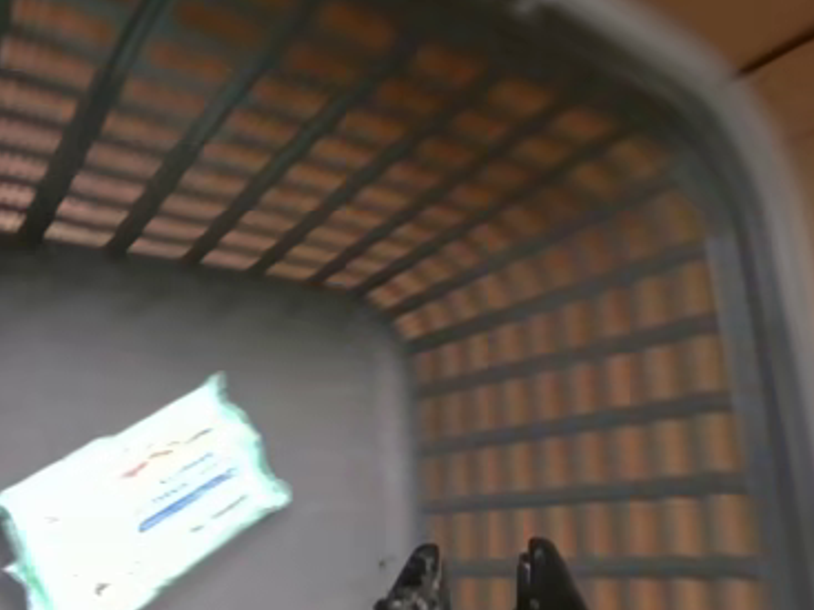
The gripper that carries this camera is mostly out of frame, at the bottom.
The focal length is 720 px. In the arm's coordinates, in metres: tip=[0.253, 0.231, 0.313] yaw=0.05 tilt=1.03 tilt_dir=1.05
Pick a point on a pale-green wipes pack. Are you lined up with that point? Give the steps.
Pale-green wipes pack: pixel (120, 515)
Spot straight below the gripper: (13, 581)
Error right in the image ~ 0.039 m
Error up in the image ~ 0.030 m
Image right, in the arm's axes = (cos(yaw), sin(yaw)) = (cos(0.05), sin(0.05)) = (0.999, 0.050)
Image up, in the arm's axes = (-sin(yaw), cos(yaw)) = (-0.050, 0.999)
Move = error right * image right + error up * image up = 0.039 * (0.999, 0.050) + 0.030 * (-0.050, 0.999) = (0.037, 0.032) m
Goal = tip + move = (0.253, 0.231) + (0.037, 0.032) = (0.290, 0.263) m
Length of the move = sqrt(0.037**2 + 0.032**2) = 0.049 m
Lined up (within 0.02 m)? 0.049 >= 0.02, so no
